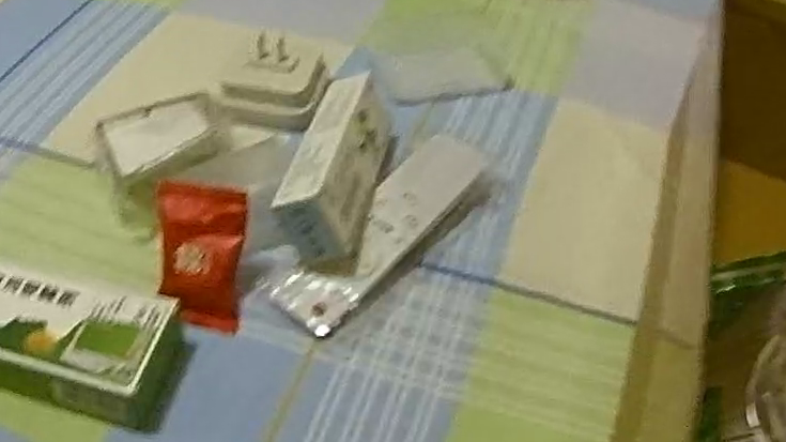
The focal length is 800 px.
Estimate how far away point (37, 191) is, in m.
0.46
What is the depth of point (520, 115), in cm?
49.7
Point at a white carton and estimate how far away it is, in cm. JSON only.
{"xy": [326, 192], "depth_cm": 37.6}
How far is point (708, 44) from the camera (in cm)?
37.1
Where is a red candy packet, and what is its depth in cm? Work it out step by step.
Location: (201, 221)
Edge pixels: (192, 322), (204, 185)
Apparent size = √((204 − 192)² + (322 − 185)²) = 138 px
Real size ≈ 6.9 cm
Depth = focal length × real size ÷ apparent size = 800 × 6.9 ÷ 138 = 40.0 cm
